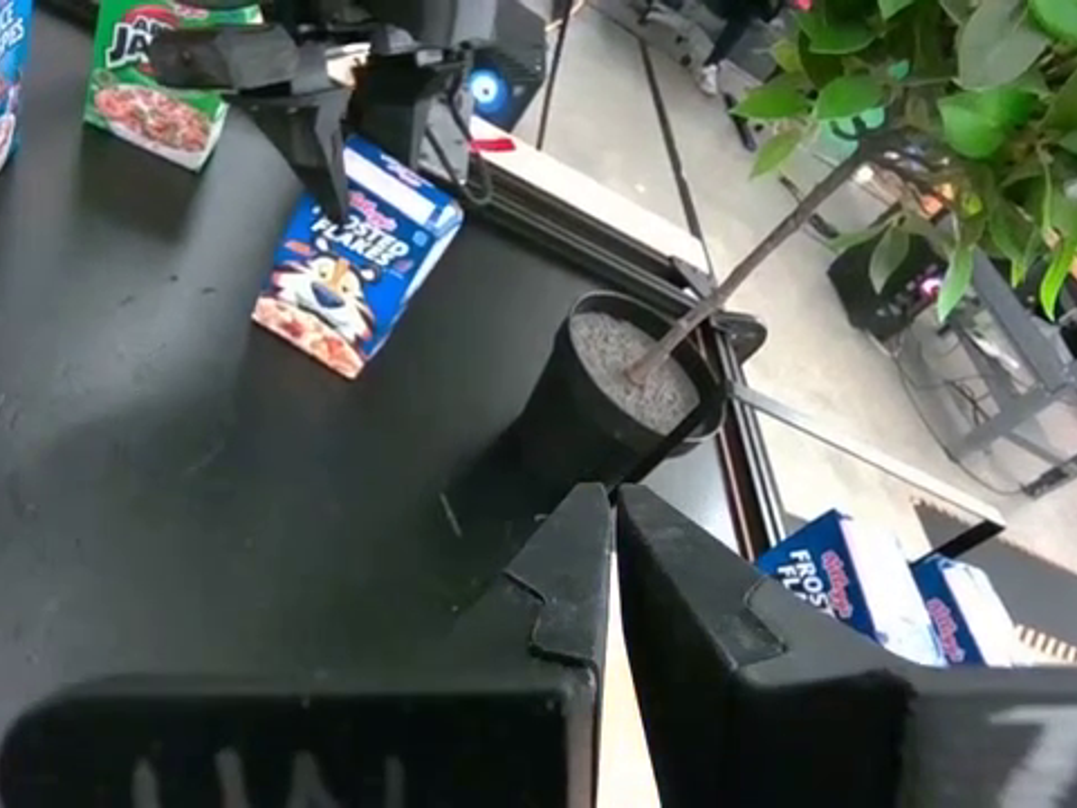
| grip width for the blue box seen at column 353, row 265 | 7.4 centimetres. |
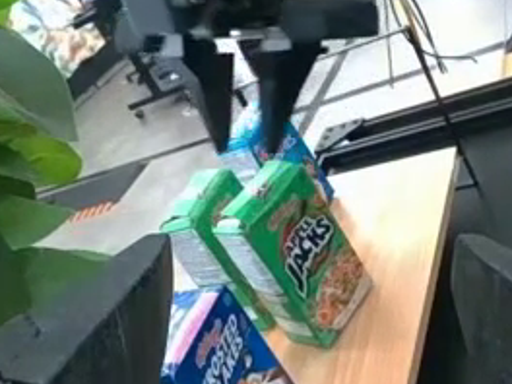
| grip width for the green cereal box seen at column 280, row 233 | 8.0 centimetres. |
